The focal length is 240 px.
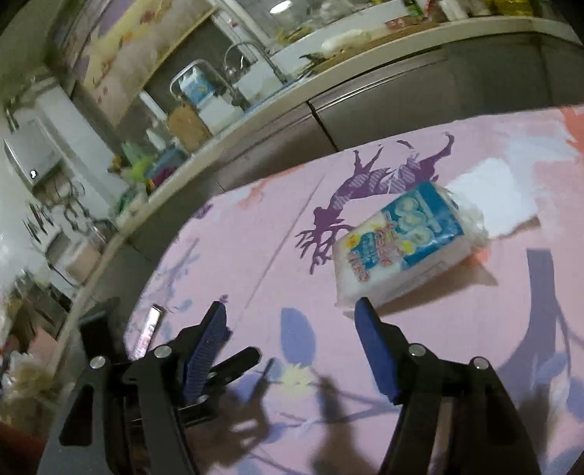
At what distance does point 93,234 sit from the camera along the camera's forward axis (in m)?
1.04

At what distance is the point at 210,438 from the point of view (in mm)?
172

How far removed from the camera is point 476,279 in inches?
5.24

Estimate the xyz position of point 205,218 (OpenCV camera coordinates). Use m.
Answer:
(-0.234, -0.053, 0.613)

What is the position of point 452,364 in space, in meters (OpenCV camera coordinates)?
(0.062, 0.048, 0.066)

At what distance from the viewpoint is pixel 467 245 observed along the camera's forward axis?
119 millimetres

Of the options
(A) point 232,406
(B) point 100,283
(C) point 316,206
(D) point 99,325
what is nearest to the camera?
(D) point 99,325

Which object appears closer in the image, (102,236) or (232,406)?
(232,406)

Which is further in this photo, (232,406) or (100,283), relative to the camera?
(100,283)

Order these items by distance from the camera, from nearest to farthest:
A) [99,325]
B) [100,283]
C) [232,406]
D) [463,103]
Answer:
[99,325], [232,406], [463,103], [100,283]

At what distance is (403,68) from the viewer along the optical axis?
1.298 ft

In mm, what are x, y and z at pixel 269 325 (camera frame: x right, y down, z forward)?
(-24, 93, 238)

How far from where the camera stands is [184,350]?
76 mm

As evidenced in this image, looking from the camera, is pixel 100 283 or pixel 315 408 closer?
pixel 315 408

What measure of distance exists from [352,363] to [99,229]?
1.53 metres

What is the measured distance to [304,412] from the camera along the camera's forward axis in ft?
0.50

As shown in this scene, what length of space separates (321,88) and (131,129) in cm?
130.0

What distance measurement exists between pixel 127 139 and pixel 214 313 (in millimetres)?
1632

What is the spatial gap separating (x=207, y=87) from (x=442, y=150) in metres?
1.08

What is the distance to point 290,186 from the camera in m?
0.41

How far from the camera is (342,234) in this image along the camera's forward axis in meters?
0.25

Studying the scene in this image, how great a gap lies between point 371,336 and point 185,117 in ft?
4.16

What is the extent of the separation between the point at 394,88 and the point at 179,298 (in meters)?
0.65
